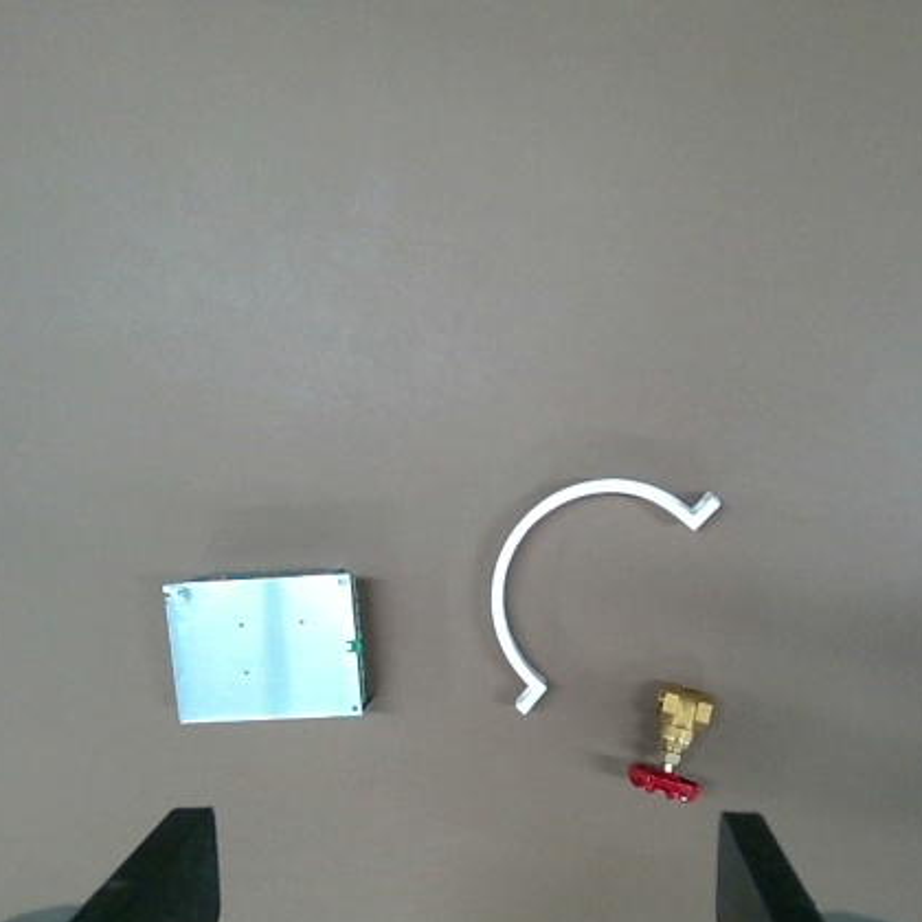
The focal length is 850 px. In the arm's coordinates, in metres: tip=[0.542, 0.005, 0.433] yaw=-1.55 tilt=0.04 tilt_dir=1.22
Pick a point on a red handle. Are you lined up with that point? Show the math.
Red handle: pixel (664, 782)
Spot straight below the gripper: (530, 578)
Gap right in the picture ~ 0.088 m
Gap up in the picture ~ -0.136 m
Picture right, in the arm's axes = (cos(yaw), sin(yaw)) = (cos(-1.55), sin(-1.55)) = (0.021, -1.000)
Picture up, in the arm's axes = (-sin(yaw), cos(yaw)) = (1.000, 0.021)
Move = gap right * picture right + gap up * picture up = 0.088 * (0.021, -1.000) + (-0.136) * (1.000, 0.021) = (-0.134, -0.091) m
New position = tip + move = (0.542, 0.005) + (-0.134, -0.091) = (0.408, -0.086) m
Length of the move = sqrt((-0.134)**2 + (-0.091)**2) = 0.162 m
Lined up (within 0.02 m)? 0.162 >= 0.02, so no
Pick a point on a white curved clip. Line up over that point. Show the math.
White curved clip: pixel (503, 585)
Spot straight below the gripper: (530, 578)
Gap right in the picture ~ -0.019 m
Gap up in the picture ~ -0.004 m
Picture right, in the arm's axes = (cos(yaw), sin(yaw)) = (cos(-1.55), sin(-1.55)) = (0.021, -1.000)
Picture up, in the arm's axes = (-sin(yaw), cos(yaw)) = (1.000, 0.021)
Move = gap right * picture right + gap up * picture up = -0.019 * (0.021, -1.000) + (-0.004) * (1.000, 0.021) = (-0.004, 0.019) m
New position = tip + move = (0.542, 0.005) + (-0.004, 0.019) = (0.538, 0.024) m
Length of the move = sqrt((-0.004)**2 + 0.019**2) = 0.019 m
Lined up to begin with (within 0.02 m)? 0.019 < 0.02, so yes
